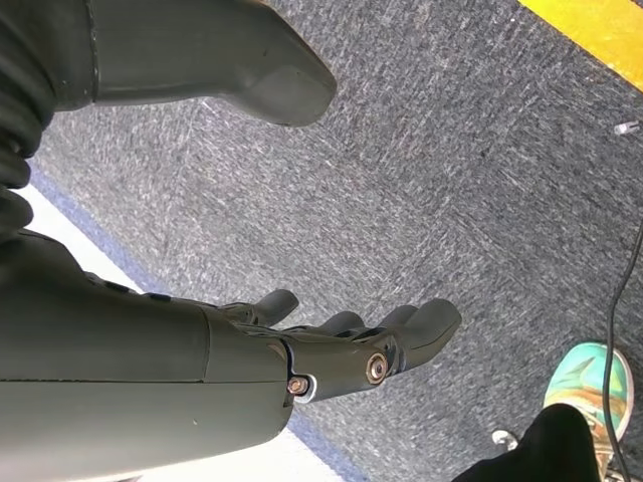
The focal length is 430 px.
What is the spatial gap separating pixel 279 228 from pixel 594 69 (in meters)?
0.64

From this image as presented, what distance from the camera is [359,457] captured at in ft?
3.94

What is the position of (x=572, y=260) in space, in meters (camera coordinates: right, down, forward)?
(0.404, 0.032, 0.679)

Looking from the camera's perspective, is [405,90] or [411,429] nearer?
[405,90]

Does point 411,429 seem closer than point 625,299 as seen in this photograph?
No

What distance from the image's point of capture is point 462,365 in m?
0.88

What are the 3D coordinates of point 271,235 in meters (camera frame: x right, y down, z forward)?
(-0.111, -0.012, 0.983)

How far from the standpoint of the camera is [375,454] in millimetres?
1161

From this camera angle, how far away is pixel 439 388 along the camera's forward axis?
3.089 ft

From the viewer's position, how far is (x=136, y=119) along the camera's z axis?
1.03 meters

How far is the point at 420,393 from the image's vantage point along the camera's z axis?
97.5cm

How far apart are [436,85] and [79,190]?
3.550 feet

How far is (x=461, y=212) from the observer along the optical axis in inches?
28.95

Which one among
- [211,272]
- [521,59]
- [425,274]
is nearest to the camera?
[521,59]

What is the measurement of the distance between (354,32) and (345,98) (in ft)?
0.35

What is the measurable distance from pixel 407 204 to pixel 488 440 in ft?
1.88

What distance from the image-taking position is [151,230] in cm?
120.2

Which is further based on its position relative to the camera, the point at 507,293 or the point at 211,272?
the point at 211,272

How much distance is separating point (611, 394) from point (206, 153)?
0.89m

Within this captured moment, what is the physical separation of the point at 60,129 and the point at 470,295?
3.740ft

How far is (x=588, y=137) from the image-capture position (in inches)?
23.35

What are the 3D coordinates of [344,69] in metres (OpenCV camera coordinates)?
(0.039, -0.288, 0.728)

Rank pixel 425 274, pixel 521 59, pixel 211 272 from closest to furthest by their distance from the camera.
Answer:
pixel 521 59 → pixel 425 274 → pixel 211 272
